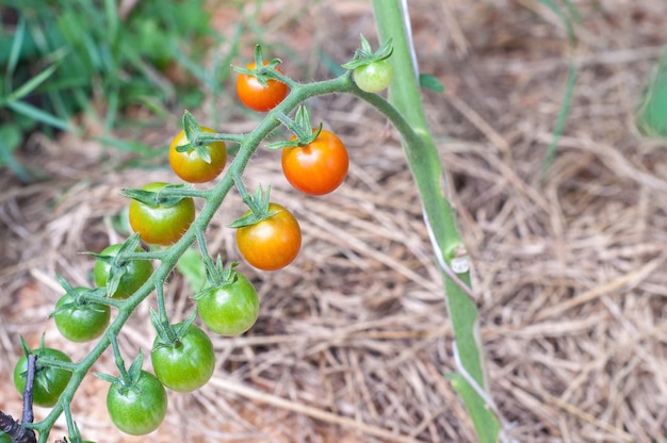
real length of the cluster of cherry tomatoes = 21 centimetres.
range to the hairy green stem at (233, 177) = 46 centimetres.
